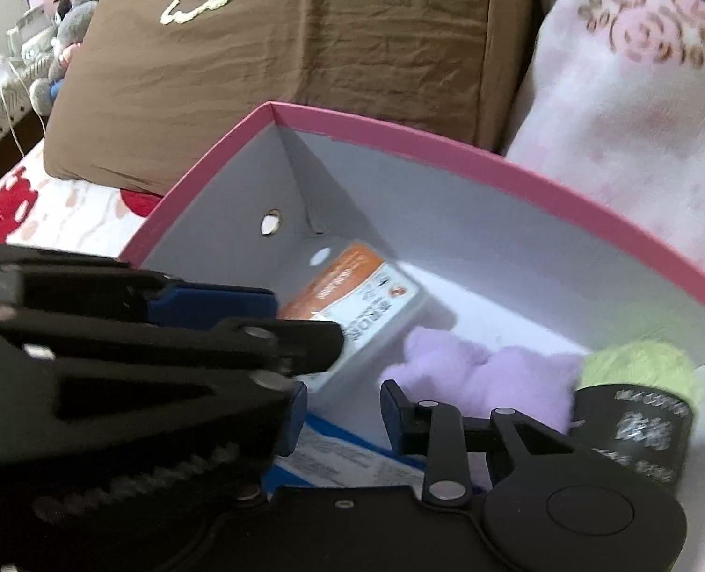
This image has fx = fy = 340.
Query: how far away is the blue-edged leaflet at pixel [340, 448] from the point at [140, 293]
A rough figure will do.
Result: About 116mm.
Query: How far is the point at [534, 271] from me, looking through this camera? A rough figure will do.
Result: About 160mm.
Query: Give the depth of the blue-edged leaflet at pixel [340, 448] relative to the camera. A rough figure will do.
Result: About 158mm.
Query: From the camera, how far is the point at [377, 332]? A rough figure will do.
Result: About 175mm.
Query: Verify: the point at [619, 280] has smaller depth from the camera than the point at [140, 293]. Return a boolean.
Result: False
